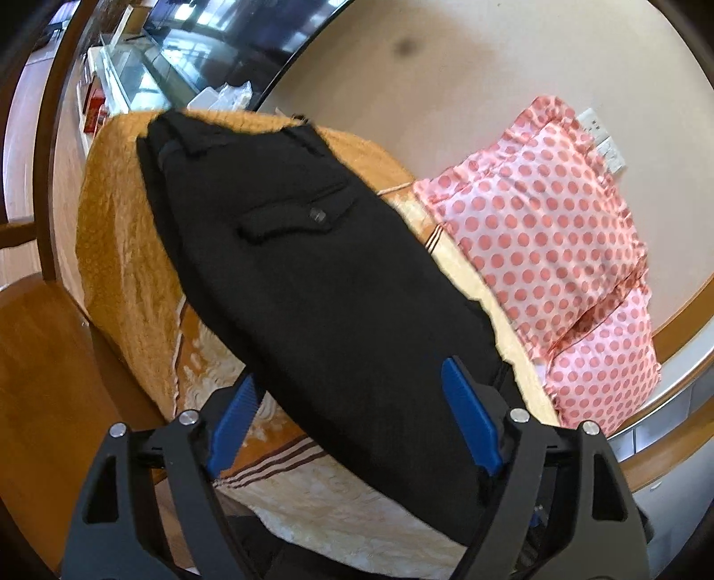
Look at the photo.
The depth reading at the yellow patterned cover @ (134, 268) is 0.146 metres.
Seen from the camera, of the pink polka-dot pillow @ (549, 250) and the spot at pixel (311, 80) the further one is the spot at pixel (311, 80).
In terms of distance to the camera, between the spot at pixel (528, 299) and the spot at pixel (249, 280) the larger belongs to the spot at pixel (528, 299).
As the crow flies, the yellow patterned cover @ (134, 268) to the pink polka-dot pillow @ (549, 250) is 0.636 metres.
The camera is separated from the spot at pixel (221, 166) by 0.120 metres.
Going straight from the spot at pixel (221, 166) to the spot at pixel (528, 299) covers 0.566 metres.
